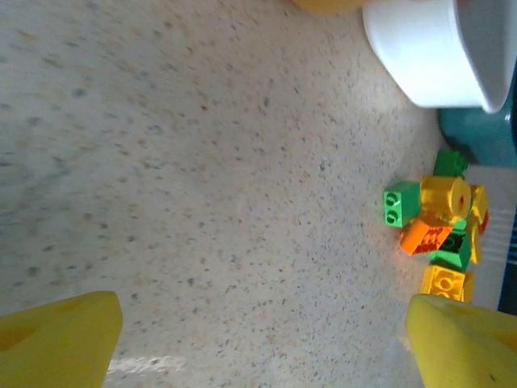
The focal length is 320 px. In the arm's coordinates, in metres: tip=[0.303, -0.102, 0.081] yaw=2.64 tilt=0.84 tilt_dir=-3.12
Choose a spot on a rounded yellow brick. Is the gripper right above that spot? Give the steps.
Rounded yellow brick: at (446, 197)
Going straight down, the gripper lands at: (158, 258)
Gap right in the picture ≈ 0.276 m
Gap up in the picture ≈ 0.011 m
Picture right, in the arm's axes = (cos(yaw), sin(yaw)) = (cos(2.64), sin(2.64)) = (-0.877, 0.481)
Picture up, in the arm's axes = (-sin(yaw), cos(yaw)) = (-0.481, -0.877)
Move = gap right * picture right + gap up * picture up = 0.276 * (-0.877, 0.481) + 0.011 * (-0.481, -0.877) = (-0.247, 0.123) m
Goal = tip + move = (0.303, -0.102) + (-0.247, 0.123) = (0.056, 0.021) m
Length of the move = sqrt((-0.247)^2 + 0.123^2) = 0.276 m
Lined up (within 0.02 m)? 0.276 >= 0.02, so no
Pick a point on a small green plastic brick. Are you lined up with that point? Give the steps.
Small green plastic brick: at (402, 196)
Going straight down, the gripper lands at: (158, 258)
Gap right in the picture ≈ 0.210 m
Gap up in the picture ≈ 0.016 m
Picture right, in the arm's axes = (cos(yaw), sin(yaw)) = (cos(2.64), sin(2.64)) = (-0.877, 0.481)
Picture up, in the arm's axes = (-sin(yaw), cos(yaw)) = (-0.481, -0.877)
Move = gap right * picture right + gap up * picture up = 0.210 * (-0.877, 0.481) + 0.016 * (-0.481, -0.877) = (-0.192, 0.087) m
Goal = tip + move = (0.303, -0.102) + (-0.192, 0.087) = (0.111, -0.015) m
Length of the move = sqrt((-0.192)^2 + 0.087^2) = 0.211 m
Lined up (within 0.02 m)? 0.211 >= 0.02, so no
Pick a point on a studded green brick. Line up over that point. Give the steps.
Studded green brick: at (449, 165)
Going straight down, the gripper lands at: (158, 258)
Gap right in the picture ≈ 0.318 m
Gap up in the picture ≈ 0.042 m
Picture right, in the arm's axes = (cos(yaw), sin(yaw)) = (cos(2.64), sin(2.64)) = (-0.877, 0.481)
Picture up, in the arm's axes = (-sin(yaw), cos(yaw)) = (-0.481, -0.877)
Move = gap right * picture right + gap up * picture up = 0.318 * (-0.877, 0.481) + 0.042 * (-0.481, -0.877) = (-0.299, 0.116) m
Goal = tip + move = (0.303, -0.102) + (-0.299, 0.116) = (0.004, 0.014) m
Length of the move = sqrt((-0.299)^2 + 0.116^2) = 0.321 m
Lined up to begin with (within 0.02 m)? 0.321 >= 0.02, so no
